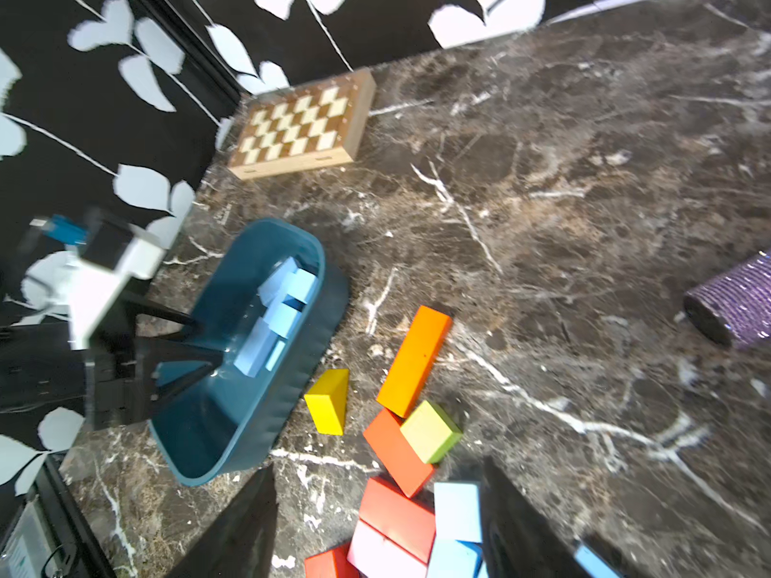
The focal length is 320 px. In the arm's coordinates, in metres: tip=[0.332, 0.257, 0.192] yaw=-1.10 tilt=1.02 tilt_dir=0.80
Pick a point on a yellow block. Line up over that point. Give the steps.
Yellow block: at (326, 398)
Spot straight below the gripper: (490, 479)
Gap right in the image ≈ -0.127 m
Gap up in the image ≈ 0.059 m
Image right, in the arm's axes = (cos(yaw), sin(yaw)) = (cos(-1.10), sin(-1.10)) = (0.454, -0.891)
Image up, in the arm's axes = (-sin(yaw), cos(yaw)) = (0.891, 0.454)
Move = gap right × image right + gap up × image up = -0.127 × (0.454, -0.891) + 0.059 × (0.891, 0.454) = (-0.005, 0.140) m
Target = tip + move = (0.332, 0.257) + (-0.005, 0.140) = (0.327, 0.397) m
Distance to move = √((-0.005)² + 0.140²) = 0.140 m
Lined up already (within 0.02 m)? 0.140 ≥ 0.02, so no
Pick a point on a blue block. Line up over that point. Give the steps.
Blue block: at (455, 494)
Spot straight below the gripper: (490, 479)
Gap right in the image ≈ -0.018 m
Gap up in the image ≈ -0.009 m
Image right, in the arm's axes = (cos(yaw), sin(yaw)) = (cos(-1.10), sin(-1.10)) = (0.454, -0.891)
Image up, in the arm's axes = (-sin(yaw), cos(yaw)) = (0.891, 0.454)
Move = gap right × image right + gap up × image up = -0.018 × (0.454, -0.891) + (-0.009) × (0.891, 0.454) = (-0.016, 0.012) m
Target = tip + move = (0.332, 0.257) + (-0.016, 0.012) = (0.316, 0.269) m
Distance to move = √((-0.016)² + 0.012²) = 0.02000 m
Lined up already (within 0.02 m)? 0.02000 ≥ 0.02, so no
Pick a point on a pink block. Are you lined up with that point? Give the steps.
Pink block: at (378, 557)
Spot straight below the gripper: (490, 479)
Gap right in the image ≈ -0.084 m
Gap up in the image ≈ -0.048 m
Image right, in the arm's axes = (cos(yaw), sin(yaw)) = (cos(-1.10), sin(-1.10)) = (0.454, -0.891)
Image up, in the arm's axes = (-sin(yaw), cos(yaw)) = (0.891, 0.454)
Move = gap right × image right + gap up × image up = -0.084 × (0.454, -0.891) + (-0.048) × (0.891, 0.454) = (-0.081, 0.053) m
Target = tip + move = (0.332, 0.257) + (-0.081, 0.053) = (0.251, 0.310) m
Distance to move = √((-0.081)² + 0.053²) = 0.097 m
Lined up (within 0.02 m)? 0.097 ≥ 0.02, so no
